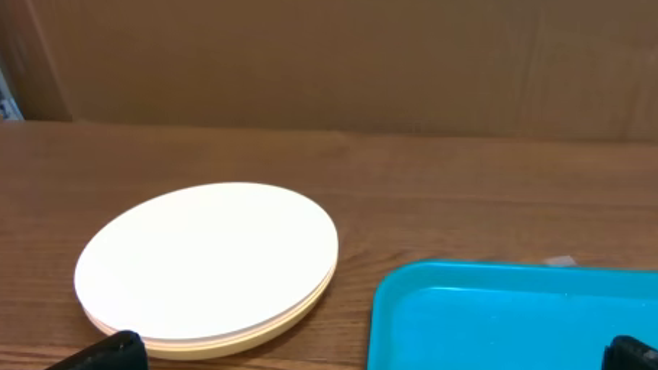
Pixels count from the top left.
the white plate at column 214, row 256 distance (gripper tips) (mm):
312
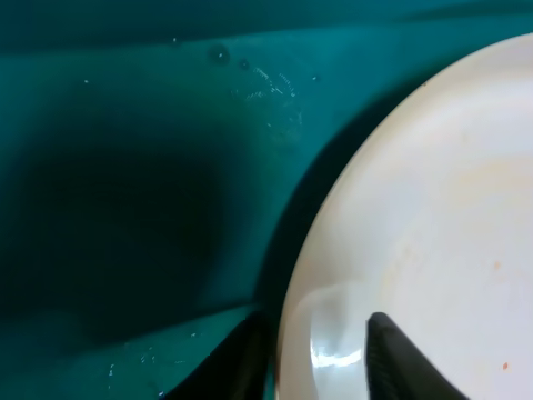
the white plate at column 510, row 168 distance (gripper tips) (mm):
77
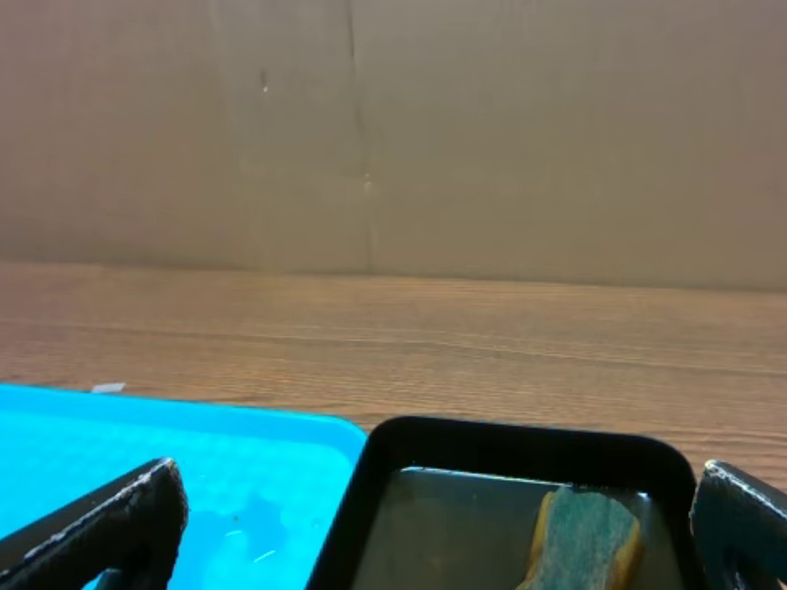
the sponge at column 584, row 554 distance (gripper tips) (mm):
210
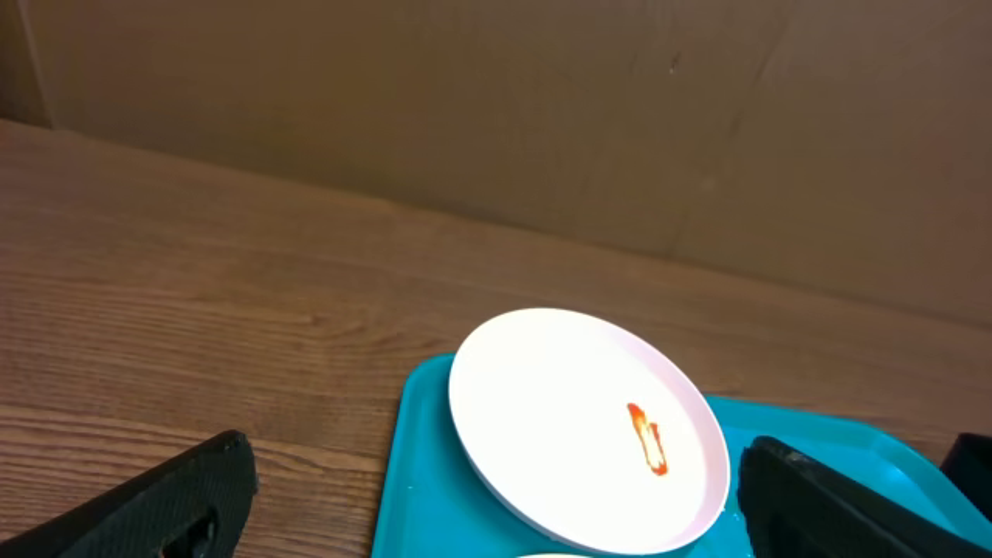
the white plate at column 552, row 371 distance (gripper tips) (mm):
282
